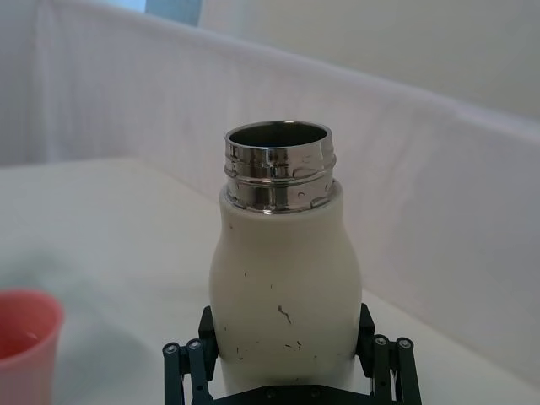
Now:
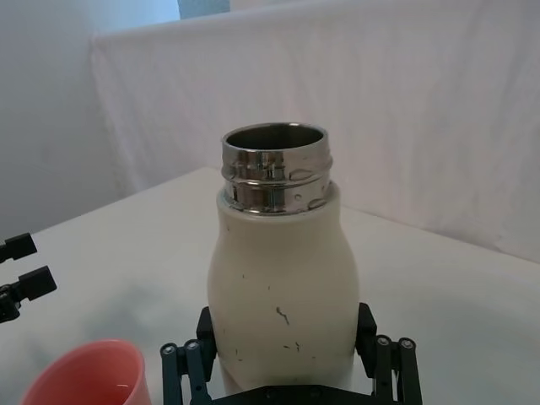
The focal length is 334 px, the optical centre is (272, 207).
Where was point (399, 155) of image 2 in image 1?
hidden
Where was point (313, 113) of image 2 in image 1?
hidden
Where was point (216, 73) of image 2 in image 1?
[168, 74]
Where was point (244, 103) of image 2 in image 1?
[188, 109]
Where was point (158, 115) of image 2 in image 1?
[95, 92]
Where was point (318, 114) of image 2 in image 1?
hidden
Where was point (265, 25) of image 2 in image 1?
[224, 50]
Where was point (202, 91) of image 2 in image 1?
[149, 85]
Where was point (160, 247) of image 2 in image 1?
[74, 223]
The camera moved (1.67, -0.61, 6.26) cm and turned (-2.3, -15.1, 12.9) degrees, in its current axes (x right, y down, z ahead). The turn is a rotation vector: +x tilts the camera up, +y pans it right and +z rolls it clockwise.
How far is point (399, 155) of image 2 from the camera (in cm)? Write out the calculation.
Match in image 1: hidden, so can't triangulate
Estimated depth ≈ 44.5 cm
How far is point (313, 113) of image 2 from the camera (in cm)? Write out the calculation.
Match in image 1: hidden, so can't triangulate
Estimated depth ≈ 50.5 cm
